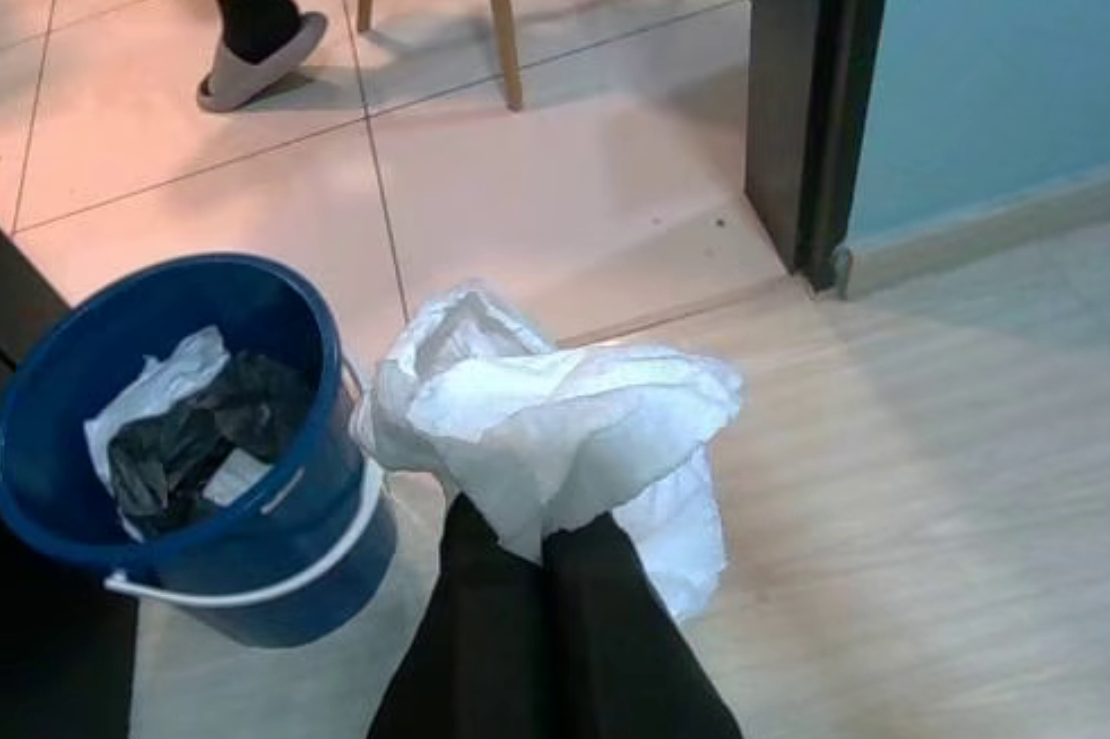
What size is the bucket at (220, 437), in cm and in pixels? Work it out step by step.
Physical size ≈ 31.6 cm
Opposite edges: (26, 360), (383, 502)
Size in pixels = √((383 - 26)² + (502 - 360)²) = 384 px
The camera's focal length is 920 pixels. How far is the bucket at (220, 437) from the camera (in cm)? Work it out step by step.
Depth = focal length × physical size / size in pixels = 920 × 31.6 / 384 = 75.7 cm
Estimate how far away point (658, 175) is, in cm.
111.0
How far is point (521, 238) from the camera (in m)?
1.103
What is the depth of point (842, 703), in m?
0.736
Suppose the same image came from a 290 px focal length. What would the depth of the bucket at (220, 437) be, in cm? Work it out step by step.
Depth = focal length × physical size / size in pixels = 290 × 31.6 / 384 = 23.9 cm
